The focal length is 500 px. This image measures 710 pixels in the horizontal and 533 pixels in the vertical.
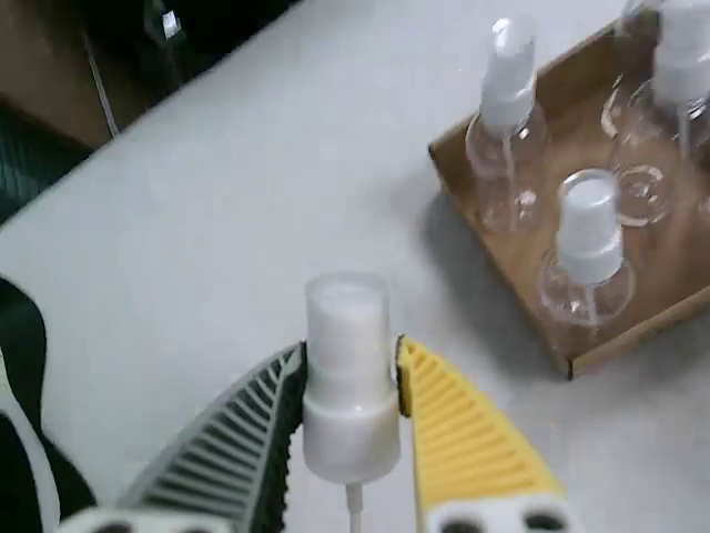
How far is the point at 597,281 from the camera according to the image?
0.21 metres

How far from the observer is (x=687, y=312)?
27.0cm

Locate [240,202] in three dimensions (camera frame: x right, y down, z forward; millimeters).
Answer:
(-96, -54, 412)

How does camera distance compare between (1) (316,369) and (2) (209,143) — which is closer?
(1) (316,369)

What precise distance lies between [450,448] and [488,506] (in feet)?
0.05

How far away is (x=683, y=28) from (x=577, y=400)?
0.636ft

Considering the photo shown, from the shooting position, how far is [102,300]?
423 mm

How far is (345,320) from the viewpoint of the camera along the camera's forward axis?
0.12 metres

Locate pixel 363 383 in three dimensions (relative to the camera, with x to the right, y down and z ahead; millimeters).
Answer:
(2, 27, 118)

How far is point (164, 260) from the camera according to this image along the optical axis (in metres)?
0.42

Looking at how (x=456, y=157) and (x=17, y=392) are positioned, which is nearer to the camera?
(x=456, y=157)

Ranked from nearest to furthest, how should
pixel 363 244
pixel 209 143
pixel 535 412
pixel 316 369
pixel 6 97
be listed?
pixel 316 369, pixel 535 412, pixel 363 244, pixel 209 143, pixel 6 97

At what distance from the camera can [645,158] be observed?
0.26 meters

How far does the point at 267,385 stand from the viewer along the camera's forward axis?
11.0 centimetres

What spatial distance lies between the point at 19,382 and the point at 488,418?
43.3 centimetres

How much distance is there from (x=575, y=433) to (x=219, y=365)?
240 mm

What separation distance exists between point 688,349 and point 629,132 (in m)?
0.12

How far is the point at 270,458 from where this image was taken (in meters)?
0.09

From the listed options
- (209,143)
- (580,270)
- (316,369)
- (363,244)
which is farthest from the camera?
(209,143)

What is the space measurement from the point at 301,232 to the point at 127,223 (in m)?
0.17

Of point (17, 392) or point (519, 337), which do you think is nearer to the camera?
point (519, 337)

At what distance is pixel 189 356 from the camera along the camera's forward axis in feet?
1.24

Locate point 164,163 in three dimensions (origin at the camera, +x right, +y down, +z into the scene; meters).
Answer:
(-0.173, -0.094, 0.452)
